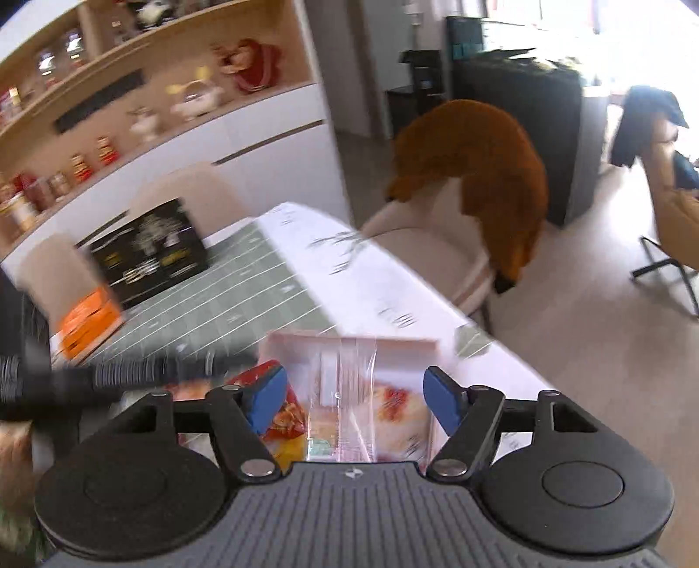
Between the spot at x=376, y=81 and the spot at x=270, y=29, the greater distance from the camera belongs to the spot at x=376, y=81.
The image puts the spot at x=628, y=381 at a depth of 0.98 m.
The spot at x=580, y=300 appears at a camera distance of 1.31 m.
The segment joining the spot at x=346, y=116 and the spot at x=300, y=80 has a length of 2.14 m.
